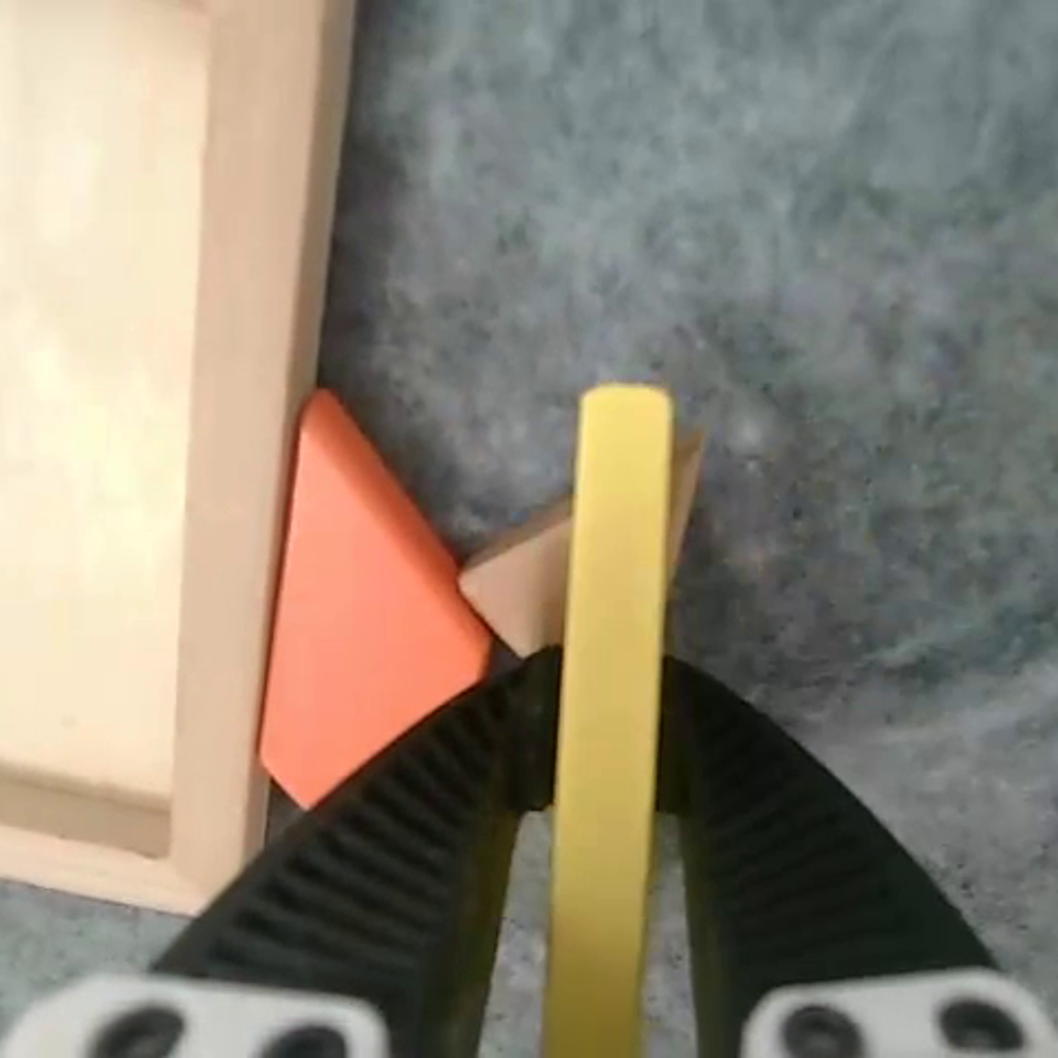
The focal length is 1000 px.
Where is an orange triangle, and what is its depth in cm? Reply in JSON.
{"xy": [360, 598], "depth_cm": 11.8}
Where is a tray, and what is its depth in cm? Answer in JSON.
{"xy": [263, 331], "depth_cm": 10.2}
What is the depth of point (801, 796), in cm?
10.1
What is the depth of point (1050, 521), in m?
0.119
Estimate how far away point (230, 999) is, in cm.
7.4
